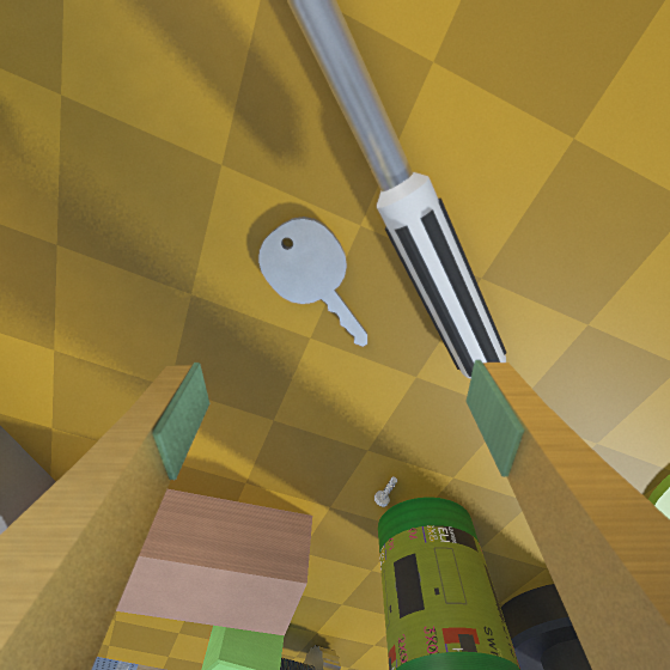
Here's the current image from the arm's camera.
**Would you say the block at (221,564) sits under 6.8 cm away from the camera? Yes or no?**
no

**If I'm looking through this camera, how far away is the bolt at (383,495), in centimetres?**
about 17.3 cm

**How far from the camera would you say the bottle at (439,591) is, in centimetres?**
about 14.4 cm

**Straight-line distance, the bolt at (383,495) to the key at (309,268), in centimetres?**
about 11.8 cm

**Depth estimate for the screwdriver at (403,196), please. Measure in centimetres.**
about 9.5 cm

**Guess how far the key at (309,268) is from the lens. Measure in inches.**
about 4.7 in

